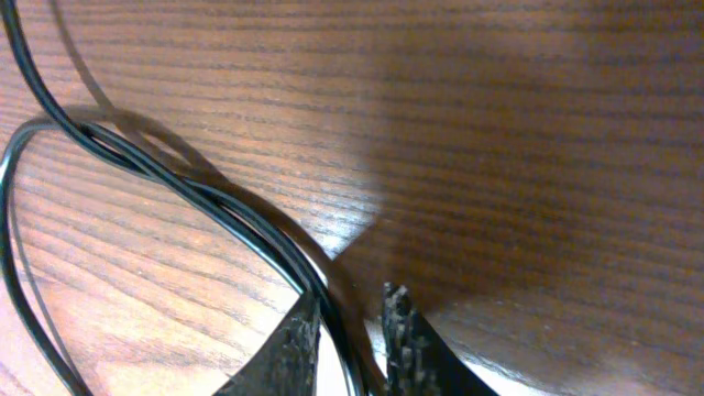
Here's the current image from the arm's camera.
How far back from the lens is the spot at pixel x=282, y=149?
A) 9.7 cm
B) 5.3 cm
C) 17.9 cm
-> A
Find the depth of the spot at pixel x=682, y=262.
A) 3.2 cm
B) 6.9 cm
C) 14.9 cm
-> B
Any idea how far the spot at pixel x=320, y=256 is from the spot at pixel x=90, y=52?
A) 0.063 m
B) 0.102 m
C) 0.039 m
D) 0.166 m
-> B
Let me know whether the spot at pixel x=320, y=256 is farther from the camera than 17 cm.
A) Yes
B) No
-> B
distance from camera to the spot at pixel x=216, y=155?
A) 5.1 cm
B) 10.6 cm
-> B
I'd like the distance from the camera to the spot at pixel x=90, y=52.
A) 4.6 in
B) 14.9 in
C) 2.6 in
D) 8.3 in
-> A
